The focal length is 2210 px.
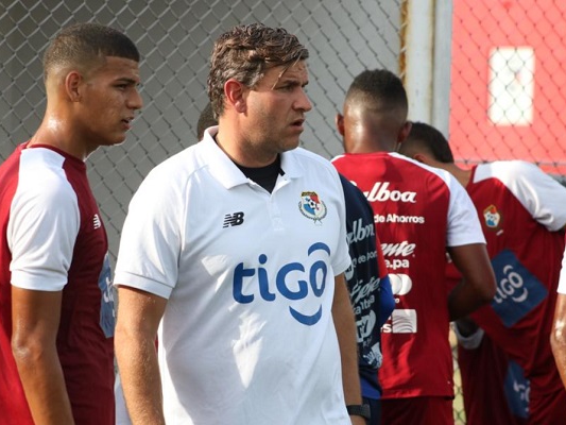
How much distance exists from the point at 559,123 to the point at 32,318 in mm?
21913

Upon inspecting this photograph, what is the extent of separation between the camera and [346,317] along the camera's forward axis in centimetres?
633

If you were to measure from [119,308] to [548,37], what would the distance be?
2209 centimetres

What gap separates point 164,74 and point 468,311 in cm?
424

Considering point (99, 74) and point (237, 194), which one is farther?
point (99, 74)

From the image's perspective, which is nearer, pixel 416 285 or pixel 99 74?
pixel 99 74

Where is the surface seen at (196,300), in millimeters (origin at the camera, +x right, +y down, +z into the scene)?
(-215, 219, 5544)

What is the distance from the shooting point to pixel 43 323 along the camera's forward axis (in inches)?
232

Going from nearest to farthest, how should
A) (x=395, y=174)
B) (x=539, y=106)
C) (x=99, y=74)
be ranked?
(x=99, y=74), (x=395, y=174), (x=539, y=106)

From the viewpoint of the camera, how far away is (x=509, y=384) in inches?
415

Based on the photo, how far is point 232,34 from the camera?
5833mm

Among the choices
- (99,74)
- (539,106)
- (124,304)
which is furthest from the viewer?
(539,106)

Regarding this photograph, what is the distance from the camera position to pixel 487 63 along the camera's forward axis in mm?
24425

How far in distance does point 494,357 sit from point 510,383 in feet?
0.88

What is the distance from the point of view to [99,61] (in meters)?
6.81

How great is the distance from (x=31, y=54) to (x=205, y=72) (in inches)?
42.8

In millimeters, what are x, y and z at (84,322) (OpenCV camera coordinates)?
(-561, 310, 6253)

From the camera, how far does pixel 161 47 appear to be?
12738mm

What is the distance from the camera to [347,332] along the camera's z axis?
20.8 ft

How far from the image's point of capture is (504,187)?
9862mm

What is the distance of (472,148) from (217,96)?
2241 centimetres

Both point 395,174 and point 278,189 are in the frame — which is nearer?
point 278,189

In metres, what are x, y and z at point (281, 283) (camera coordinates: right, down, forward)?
(0.00, 0.18, 5.58)
